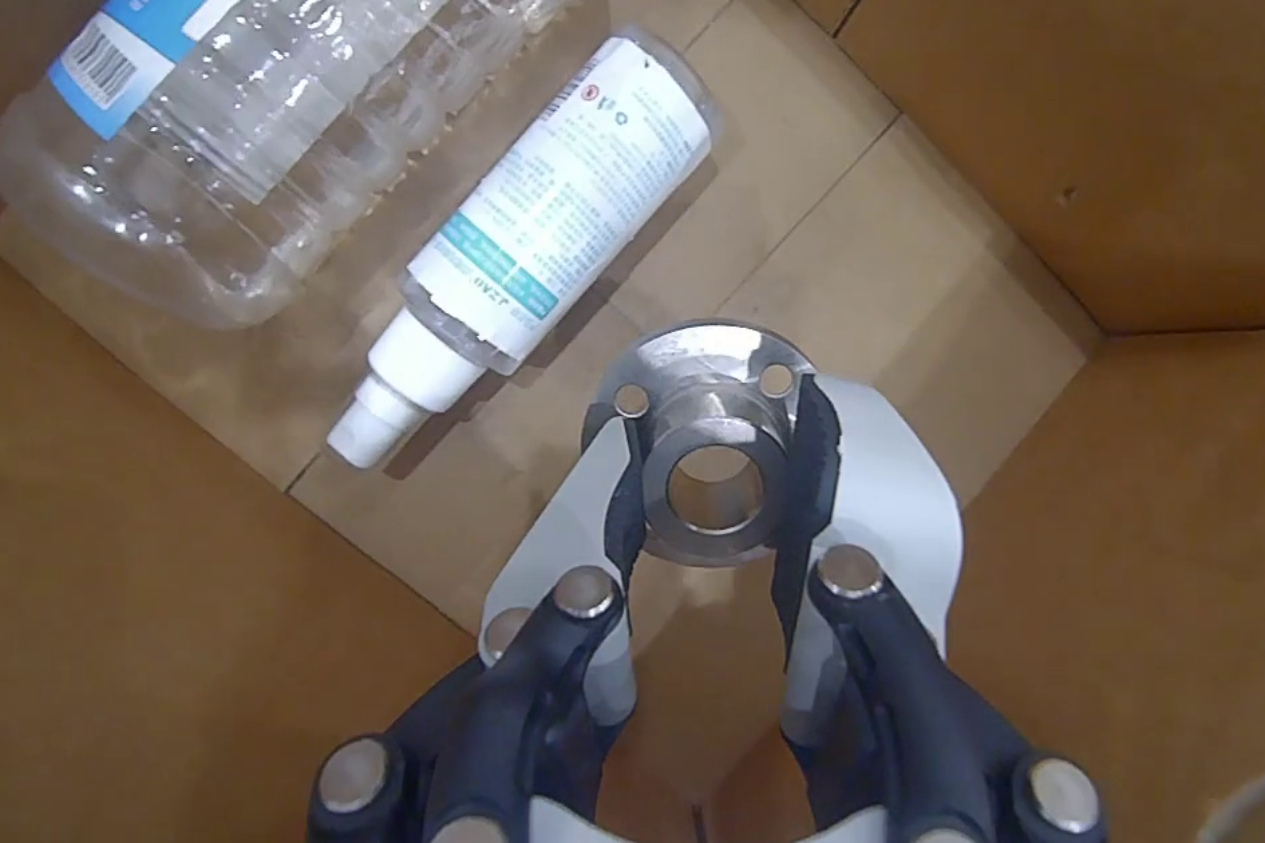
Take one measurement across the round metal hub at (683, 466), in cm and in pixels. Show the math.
Actual span: about 4.7 cm
Opposite edges: (664, 556), (716, 321)
Span in pixels = sqrt((716 - 664)^2 + (556 - 321)^2) = 241 px
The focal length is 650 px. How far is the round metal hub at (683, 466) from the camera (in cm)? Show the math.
Depth = focal length * actual span / span in pixels = 650 * 4.7 / 241 = 12.7 cm
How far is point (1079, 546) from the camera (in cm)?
17.2
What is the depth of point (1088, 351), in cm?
22.6
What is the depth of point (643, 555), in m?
0.216
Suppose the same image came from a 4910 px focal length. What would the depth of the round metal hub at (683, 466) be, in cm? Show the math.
Depth = focal length * actual span / span in pixels = 4910 * 4.7 / 241 = 95.8 cm
